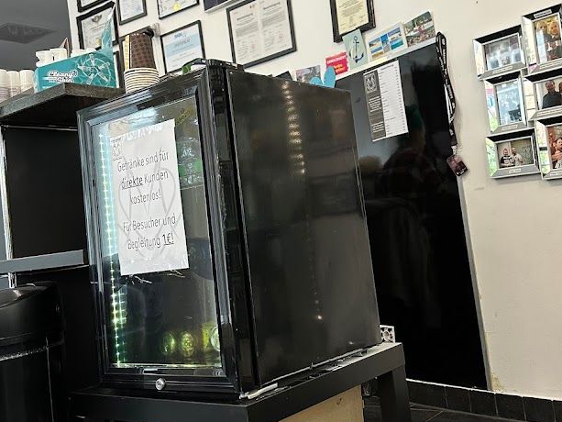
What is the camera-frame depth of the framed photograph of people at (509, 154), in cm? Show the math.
Edges: (486, 158), (537, 151)
True size across the view ≈ 18.9 cm
Size in the image = sqrt((537 - 486)^2 + (158 - 151)^2) = 51 px
Focal length ≈ 710 px
Distance from the camera = focal length * true size / size in the image = 710 * 18.9 / 51 = 263.1 cm
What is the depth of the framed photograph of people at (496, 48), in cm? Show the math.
Edges: (474, 59), (524, 46)
True size across the view ≈ 18.9 cm
Size in the image = sqrt((524 - 474)^2 + (59 - 46)^2) = 52 px
Distance from the camera = focal length * true size / size in the image = 710 * 18.9 / 52 = 258.1 cm
